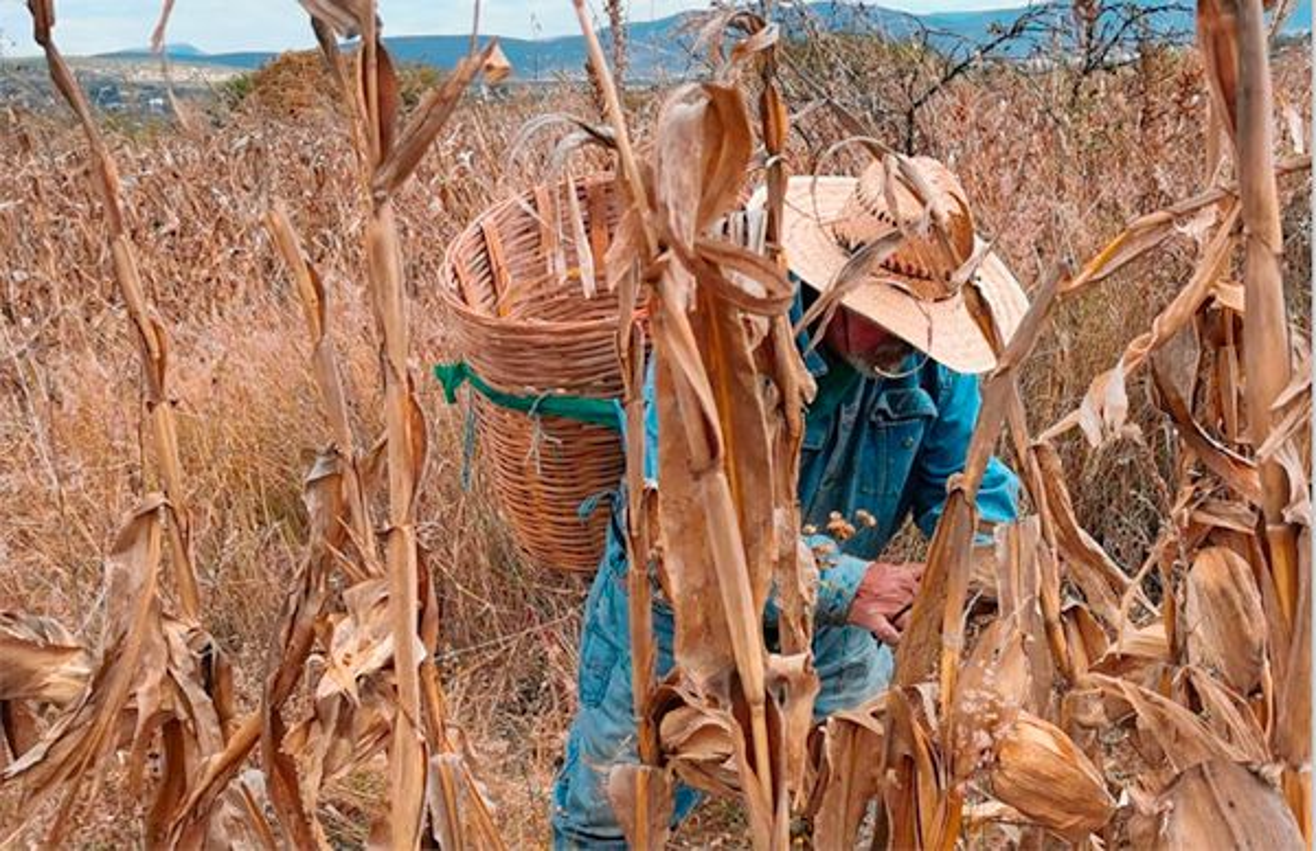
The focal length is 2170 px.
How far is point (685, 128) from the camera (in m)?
2.008
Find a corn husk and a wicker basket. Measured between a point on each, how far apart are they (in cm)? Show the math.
Corn husk: pixel (1224, 619), depth ≈ 237.6 cm
Wicker basket: pixel (540, 360), depth ≈ 364.7 cm
Offset across the image ≈ 87.7 cm
Depth offset = 364.7 - 237.6 = 127.1 cm
Distance = √(offset across the image² + depth offset²) = √(87.7² + 127.1²) = 154.4 cm
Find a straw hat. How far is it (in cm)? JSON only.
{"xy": [913, 262], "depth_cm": 313.3}
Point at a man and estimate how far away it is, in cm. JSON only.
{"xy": [843, 461], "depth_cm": 352.6}
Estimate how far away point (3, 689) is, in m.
2.539
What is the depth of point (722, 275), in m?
2.082
